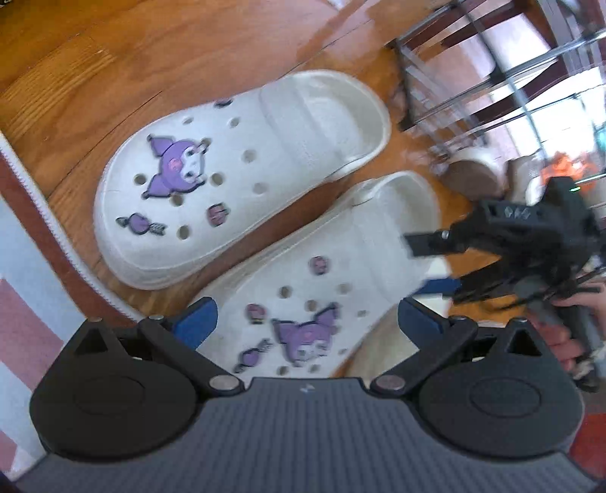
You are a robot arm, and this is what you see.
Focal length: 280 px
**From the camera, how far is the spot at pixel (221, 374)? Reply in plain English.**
From the viewpoint of this photo, the spot at pixel (221, 374) is 6.5 centimetres away.

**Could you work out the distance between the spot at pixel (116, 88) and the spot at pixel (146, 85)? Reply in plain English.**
From the spot at pixel (116, 88) to the spot at pixel (146, 85) it is 2.7 centimetres.

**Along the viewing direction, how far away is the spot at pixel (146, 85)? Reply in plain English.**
From where the picture was taken, the spot at pixel (146, 85) is about 18.4 centimetres away.

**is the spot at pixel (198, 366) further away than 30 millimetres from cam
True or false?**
True.

